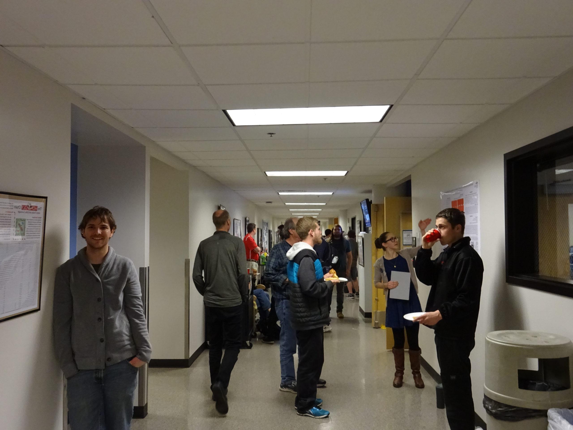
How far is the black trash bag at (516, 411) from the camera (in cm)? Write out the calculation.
Edge pixels: (482, 399), (547, 415)
Actual size ~ 34.3 cm
Size in pixels = sqrt((547 - 482)**2 + (415 - 399)**2) = 67 px
Focal length ~ 410 px
Depth = focal length * actual size / size in pixels = 410 * 34.3 / 67 = 209.9 cm
